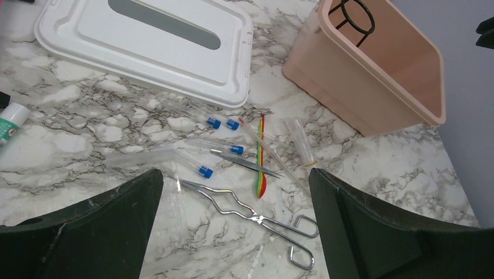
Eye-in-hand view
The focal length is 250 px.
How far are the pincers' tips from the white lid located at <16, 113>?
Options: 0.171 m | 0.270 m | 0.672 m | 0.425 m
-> 0.270 m
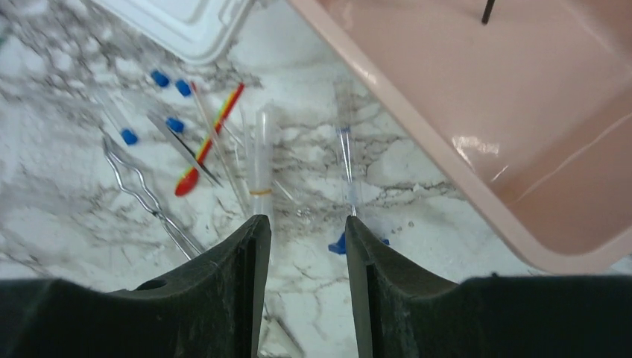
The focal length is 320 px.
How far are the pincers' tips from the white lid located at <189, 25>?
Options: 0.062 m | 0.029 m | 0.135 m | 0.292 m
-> 0.292 m
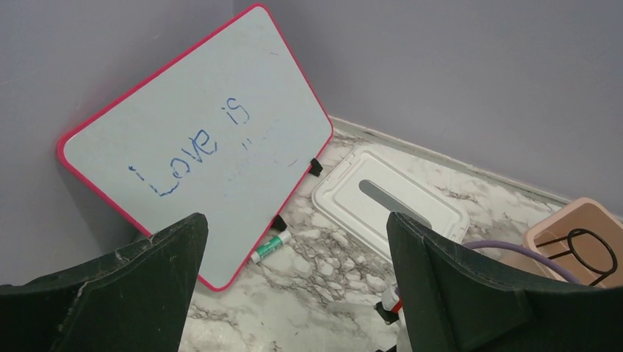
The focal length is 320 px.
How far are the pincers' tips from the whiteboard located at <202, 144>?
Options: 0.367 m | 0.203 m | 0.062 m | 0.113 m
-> 0.367 m
